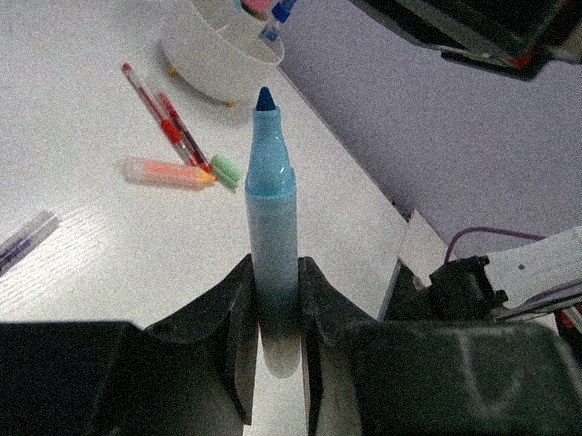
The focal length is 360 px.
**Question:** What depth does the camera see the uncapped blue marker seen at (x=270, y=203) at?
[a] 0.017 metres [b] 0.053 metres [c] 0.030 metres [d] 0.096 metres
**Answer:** d

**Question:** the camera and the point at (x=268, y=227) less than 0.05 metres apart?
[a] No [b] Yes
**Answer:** a

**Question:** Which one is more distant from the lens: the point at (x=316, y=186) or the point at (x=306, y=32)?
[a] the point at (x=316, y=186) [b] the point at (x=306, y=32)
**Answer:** b

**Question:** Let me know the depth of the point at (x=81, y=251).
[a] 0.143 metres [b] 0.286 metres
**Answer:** b

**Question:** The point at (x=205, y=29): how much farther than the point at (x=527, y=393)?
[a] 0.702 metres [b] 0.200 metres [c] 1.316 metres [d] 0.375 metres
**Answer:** d

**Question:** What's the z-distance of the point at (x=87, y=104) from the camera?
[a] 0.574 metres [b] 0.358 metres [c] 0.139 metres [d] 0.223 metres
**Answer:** b

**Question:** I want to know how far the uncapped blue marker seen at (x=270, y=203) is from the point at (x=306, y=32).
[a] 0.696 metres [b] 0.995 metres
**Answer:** a

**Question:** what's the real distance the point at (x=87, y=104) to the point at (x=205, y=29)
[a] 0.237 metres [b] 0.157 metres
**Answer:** b

